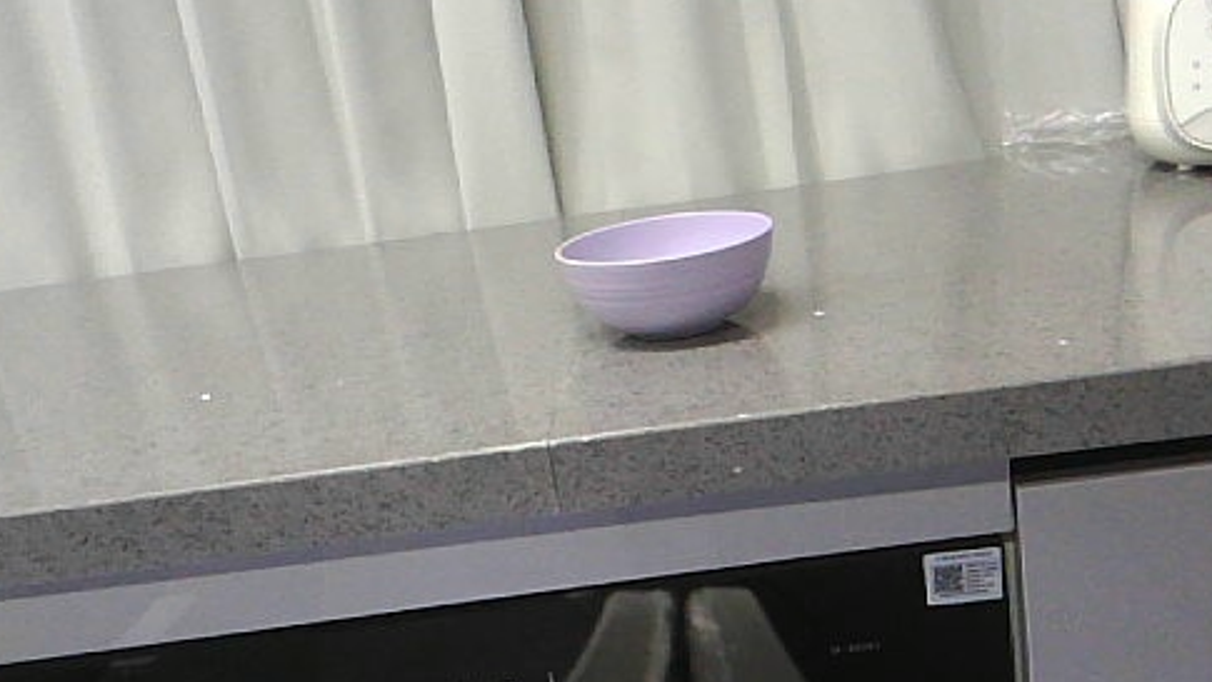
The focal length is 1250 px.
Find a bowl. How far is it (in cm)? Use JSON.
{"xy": [653, 276], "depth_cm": 69.6}
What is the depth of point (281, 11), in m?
1.178
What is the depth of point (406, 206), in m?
1.222
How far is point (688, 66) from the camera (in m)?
1.183
